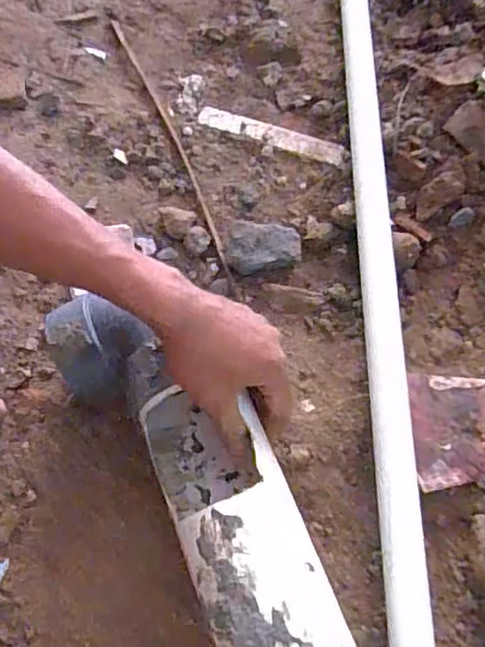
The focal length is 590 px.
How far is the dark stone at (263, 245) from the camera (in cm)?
61.0
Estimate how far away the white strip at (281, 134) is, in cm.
70.0
